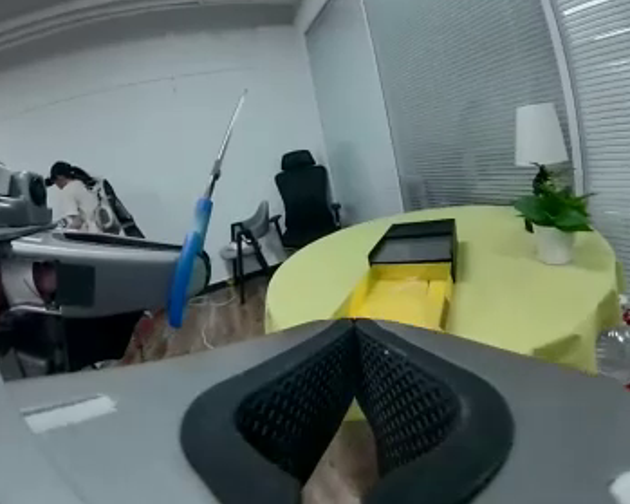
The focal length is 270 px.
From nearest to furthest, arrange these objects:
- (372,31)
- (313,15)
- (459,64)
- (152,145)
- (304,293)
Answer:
(304,293), (459,64), (372,31), (313,15), (152,145)

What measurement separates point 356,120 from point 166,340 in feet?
7.222

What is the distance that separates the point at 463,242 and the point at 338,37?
6.125ft

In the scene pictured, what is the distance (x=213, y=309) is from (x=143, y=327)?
0.645 metres

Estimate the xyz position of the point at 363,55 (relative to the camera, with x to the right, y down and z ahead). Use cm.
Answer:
(29.9, -129.6, 147.9)

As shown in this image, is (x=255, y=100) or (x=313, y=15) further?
(x=255, y=100)

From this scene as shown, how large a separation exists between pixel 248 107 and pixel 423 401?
278.7cm

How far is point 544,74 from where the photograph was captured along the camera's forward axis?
0.610 meters

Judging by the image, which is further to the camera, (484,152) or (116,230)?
(116,230)

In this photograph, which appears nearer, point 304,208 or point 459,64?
point 459,64

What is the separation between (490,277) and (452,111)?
3.020 ft

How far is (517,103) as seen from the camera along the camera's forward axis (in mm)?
758

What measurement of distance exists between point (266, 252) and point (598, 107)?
2.737 metres

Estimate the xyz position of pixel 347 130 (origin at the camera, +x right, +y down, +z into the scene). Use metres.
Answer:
(0.248, -0.962, 2.023)

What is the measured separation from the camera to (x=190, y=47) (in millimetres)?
2072

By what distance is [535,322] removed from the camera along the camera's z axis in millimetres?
379

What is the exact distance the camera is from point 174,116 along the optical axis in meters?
2.237

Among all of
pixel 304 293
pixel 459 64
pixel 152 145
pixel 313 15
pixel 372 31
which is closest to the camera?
pixel 304 293

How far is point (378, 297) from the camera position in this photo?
61.0cm

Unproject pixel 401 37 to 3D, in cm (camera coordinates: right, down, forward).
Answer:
(45.2, -115.3, 112.6)

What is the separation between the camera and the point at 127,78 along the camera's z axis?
6.604 ft

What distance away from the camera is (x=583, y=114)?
0.551 m

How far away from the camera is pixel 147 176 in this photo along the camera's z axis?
2.330 metres
